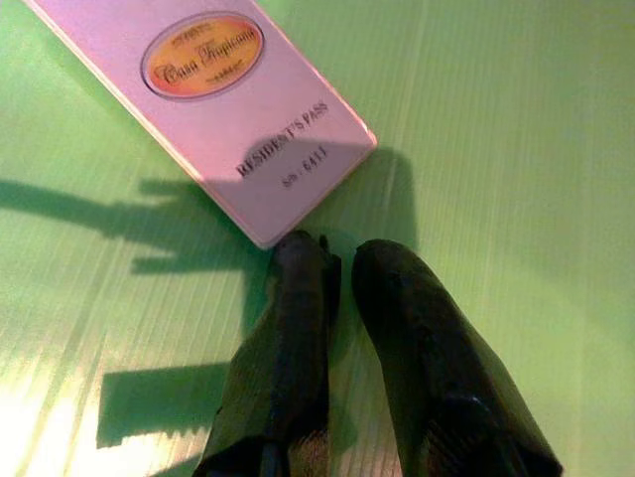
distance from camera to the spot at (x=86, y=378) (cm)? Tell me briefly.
8.5 cm, roughly.
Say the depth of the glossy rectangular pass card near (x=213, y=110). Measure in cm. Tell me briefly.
Its depth is about 10.2 cm.
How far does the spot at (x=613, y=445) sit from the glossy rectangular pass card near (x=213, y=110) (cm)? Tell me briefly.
I get 14.8 cm.
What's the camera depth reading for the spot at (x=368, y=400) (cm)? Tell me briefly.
That's 10.3 cm.
